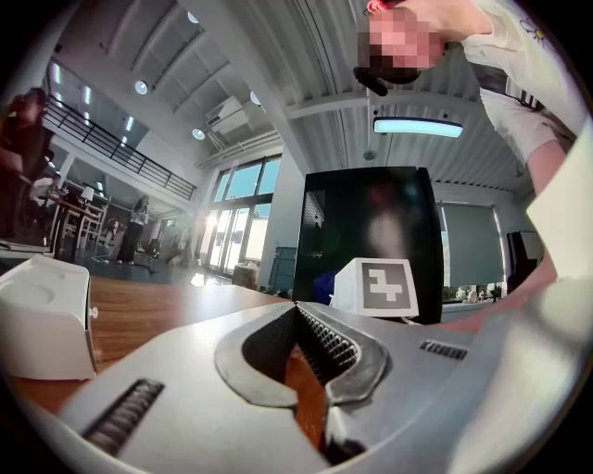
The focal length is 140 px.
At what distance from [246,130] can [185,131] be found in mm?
2904

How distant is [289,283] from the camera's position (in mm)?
2967

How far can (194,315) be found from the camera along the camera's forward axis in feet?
1.22

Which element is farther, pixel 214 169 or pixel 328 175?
pixel 214 169

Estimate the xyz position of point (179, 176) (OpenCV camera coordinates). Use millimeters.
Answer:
(-5086, -2567, 4854)

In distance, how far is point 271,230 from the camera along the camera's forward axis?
11.568 ft

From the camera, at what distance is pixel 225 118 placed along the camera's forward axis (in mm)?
3754

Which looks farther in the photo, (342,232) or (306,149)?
(306,149)

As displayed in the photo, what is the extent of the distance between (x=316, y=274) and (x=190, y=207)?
7.26 m

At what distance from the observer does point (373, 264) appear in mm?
150

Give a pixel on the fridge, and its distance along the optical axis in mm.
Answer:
[372,232], 327 mm

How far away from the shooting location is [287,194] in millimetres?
3616

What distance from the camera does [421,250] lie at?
268 millimetres

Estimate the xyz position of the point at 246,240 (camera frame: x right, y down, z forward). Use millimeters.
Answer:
(-1521, 170, 4182)

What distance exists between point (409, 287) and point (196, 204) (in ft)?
23.86

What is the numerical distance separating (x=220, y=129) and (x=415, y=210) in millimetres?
6423

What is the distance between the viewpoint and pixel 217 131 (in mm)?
4453

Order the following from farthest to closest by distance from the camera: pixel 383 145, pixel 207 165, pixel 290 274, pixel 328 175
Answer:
1. pixel 207 165
2. pixel 290 274
3. pixel 383 145
4. pixel 328 175
